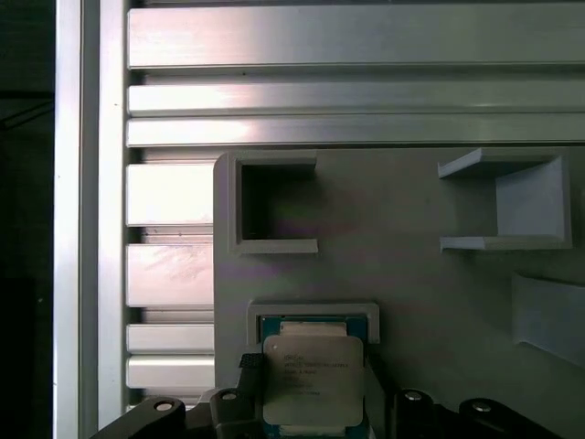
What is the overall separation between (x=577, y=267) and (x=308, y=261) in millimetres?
128

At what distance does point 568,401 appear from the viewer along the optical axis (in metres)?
0.169

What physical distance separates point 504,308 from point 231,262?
0.429ft

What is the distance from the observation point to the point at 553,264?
171mm

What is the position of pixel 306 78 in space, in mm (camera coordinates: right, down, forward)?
(8, -73, 183)

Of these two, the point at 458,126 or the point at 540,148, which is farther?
the point at 458,126

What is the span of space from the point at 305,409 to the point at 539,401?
0.368ft

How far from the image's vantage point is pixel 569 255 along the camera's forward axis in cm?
17.1

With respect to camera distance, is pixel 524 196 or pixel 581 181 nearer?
pixel 524 196

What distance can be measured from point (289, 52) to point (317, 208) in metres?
0.080

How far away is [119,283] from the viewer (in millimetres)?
180

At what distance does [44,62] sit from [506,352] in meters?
1.315

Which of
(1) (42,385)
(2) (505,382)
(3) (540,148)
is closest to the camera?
(3) (540,148)

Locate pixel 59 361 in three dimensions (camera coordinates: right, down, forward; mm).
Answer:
(-115, 69, 178)

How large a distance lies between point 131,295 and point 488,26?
0.224 meters

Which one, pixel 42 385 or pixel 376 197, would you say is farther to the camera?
pixel 42 385

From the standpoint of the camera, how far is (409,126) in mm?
179

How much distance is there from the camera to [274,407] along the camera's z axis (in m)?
0.153

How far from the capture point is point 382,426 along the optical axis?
0.124m

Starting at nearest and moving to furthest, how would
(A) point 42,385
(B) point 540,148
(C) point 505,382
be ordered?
1. (B) point 540,148
2. (C) point 505,382
3. (A) point 42,385

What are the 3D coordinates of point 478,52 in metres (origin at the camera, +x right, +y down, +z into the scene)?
(0.094, -0.086, 0.180)

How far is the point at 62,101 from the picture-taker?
7.13 inches

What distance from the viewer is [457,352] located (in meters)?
0.170
